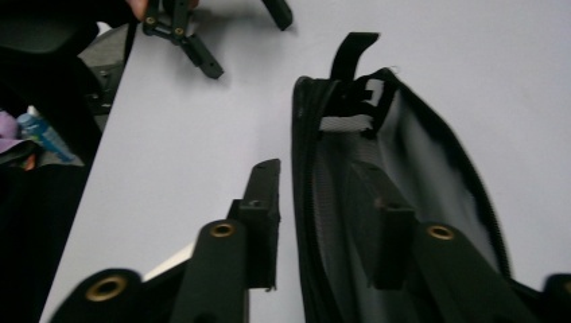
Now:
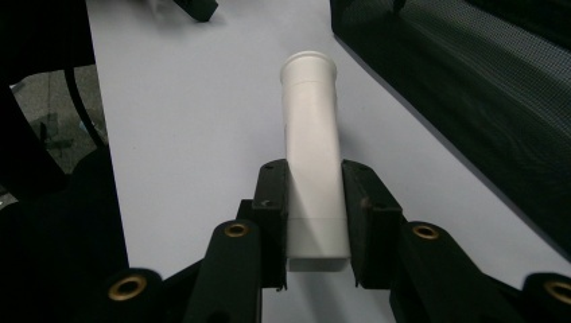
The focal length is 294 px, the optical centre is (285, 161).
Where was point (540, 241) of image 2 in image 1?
out of view
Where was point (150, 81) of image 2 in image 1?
[144, 127]
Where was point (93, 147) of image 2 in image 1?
hidden
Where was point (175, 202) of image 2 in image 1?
[104, 254]
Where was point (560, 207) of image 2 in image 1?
out of view
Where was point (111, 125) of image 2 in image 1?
[97, 161]
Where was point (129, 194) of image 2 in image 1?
[80, 232]
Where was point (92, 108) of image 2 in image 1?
hidden
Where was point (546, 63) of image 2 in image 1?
hidden
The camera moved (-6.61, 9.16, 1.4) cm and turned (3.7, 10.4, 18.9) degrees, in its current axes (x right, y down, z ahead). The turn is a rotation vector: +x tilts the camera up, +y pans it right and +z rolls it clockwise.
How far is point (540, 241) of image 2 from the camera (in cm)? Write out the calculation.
In image 1: out of view, so can't triangulate
Depth by eye: about 12.1 cm
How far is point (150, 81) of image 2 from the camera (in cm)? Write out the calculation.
In image 1: (144, 127)
Lens distortion: small
With the camera's turn undone = (144, 127) rotated by (-3.7, -10.4, -18.9) degrees = (71, 205)
Parallax in y = 205 - 81 = 124 px
Pixels from centre = 205 - 161 = 44 px
Depth = (focal length * move down - pixels from centre * move ahead) / parallax = (294 * 9.16 - 44 * 1.4) / 124 = (2693.04 - 61.6) / 124 = 2631.44 / 124 = 21.2 cm
